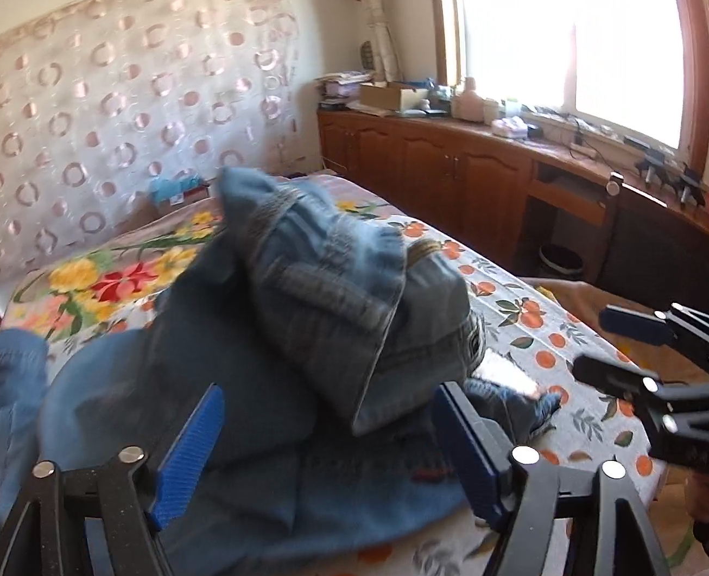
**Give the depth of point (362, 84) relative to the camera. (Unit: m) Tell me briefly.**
Roughly 1.55 m from the viewpoint.

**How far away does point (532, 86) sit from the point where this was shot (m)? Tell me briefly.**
Roughly 1.20 m.

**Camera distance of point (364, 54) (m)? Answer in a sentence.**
That's 1.76 m.

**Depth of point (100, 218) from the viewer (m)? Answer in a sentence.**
It's roughly 1.39 m from the lens.

